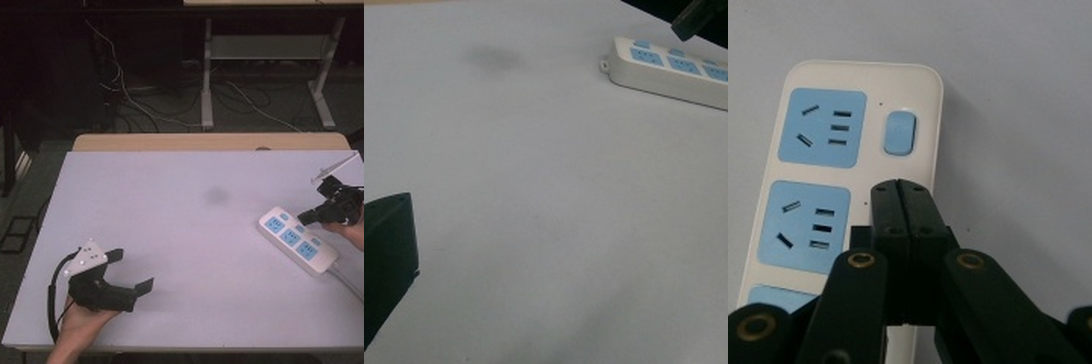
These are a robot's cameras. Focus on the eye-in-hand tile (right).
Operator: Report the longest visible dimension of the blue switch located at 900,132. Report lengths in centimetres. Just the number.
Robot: 1.8
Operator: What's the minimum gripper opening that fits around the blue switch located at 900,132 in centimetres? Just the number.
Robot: 1.1
